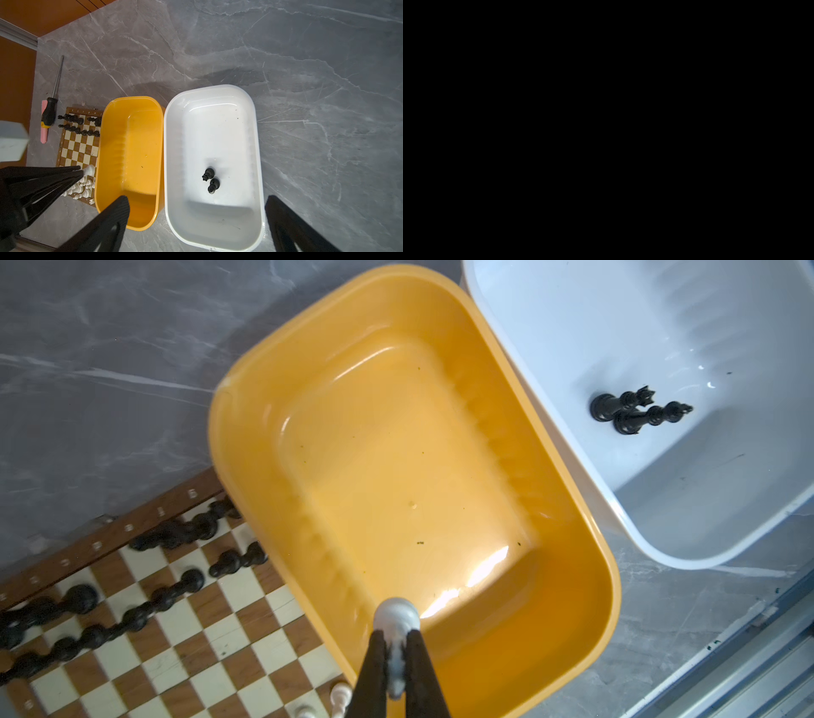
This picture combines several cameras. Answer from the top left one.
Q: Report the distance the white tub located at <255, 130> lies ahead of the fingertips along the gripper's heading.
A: Approximately 4.9in.
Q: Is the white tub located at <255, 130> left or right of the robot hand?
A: Right.
